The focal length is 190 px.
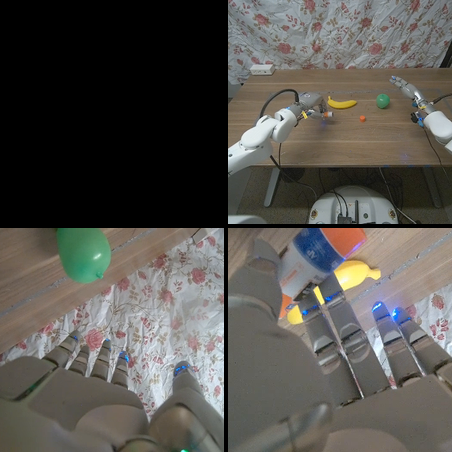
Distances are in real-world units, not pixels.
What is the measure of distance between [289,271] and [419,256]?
27.3cm

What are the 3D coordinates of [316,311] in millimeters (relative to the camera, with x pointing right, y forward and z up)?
(-15, 136, 18)

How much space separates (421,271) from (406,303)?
172 mm

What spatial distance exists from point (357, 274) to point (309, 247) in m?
0.161

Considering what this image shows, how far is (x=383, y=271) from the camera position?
0.329 meters

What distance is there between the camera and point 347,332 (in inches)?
4.89

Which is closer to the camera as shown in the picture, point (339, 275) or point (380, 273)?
point (339, 275)

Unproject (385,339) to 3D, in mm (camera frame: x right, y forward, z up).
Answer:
(31, 124, 0)

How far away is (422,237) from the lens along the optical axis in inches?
10.62

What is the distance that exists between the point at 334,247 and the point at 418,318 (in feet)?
1.692

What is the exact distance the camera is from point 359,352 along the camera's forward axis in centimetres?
11.5

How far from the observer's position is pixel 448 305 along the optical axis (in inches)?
19.99

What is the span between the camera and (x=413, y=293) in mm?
484

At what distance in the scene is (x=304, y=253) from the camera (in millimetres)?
116

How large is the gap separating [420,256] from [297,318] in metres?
0.228

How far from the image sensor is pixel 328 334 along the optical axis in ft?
0.416

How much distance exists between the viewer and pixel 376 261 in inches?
11.50

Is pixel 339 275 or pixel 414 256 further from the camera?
pixel 414 256

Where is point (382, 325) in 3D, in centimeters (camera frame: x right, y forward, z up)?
(3.1, 13.6, 0.9)
